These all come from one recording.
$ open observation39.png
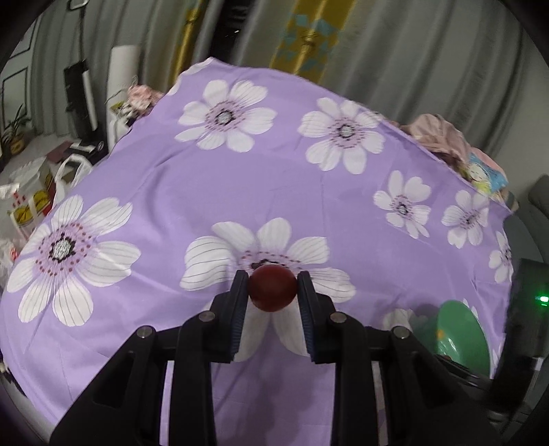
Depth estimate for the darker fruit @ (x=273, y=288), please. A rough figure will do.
0.11 m.
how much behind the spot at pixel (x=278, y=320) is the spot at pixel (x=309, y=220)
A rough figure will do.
0.15 m.
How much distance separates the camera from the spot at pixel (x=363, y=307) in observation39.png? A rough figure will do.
0.27 m.
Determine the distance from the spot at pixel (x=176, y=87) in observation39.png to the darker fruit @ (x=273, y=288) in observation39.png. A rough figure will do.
0.63 m.
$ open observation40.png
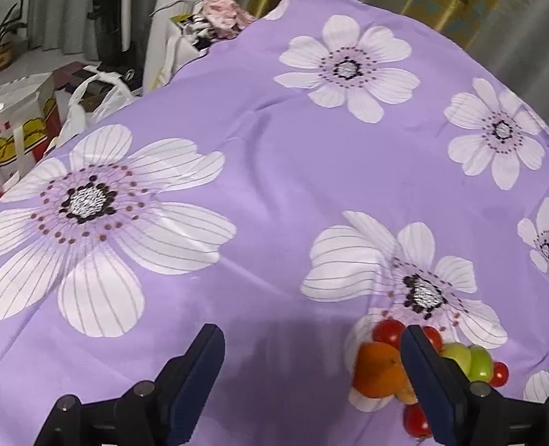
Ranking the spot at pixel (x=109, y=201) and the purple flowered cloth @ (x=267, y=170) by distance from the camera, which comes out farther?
The purple flowered cloth @ (x=267, y=170).
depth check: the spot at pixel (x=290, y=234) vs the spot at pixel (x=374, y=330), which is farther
The spot at pixel (x=290, y=234).
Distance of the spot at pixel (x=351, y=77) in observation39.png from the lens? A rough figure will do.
0.75 m.
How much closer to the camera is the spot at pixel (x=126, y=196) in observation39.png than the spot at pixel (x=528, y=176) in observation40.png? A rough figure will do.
0.16 m.
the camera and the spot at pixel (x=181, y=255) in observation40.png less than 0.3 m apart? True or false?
True.
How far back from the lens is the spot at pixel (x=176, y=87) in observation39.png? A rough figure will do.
0.46 m.
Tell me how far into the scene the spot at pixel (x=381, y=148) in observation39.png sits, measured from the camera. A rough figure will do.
0.52 m.
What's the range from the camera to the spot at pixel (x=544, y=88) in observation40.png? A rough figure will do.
0.61 m.
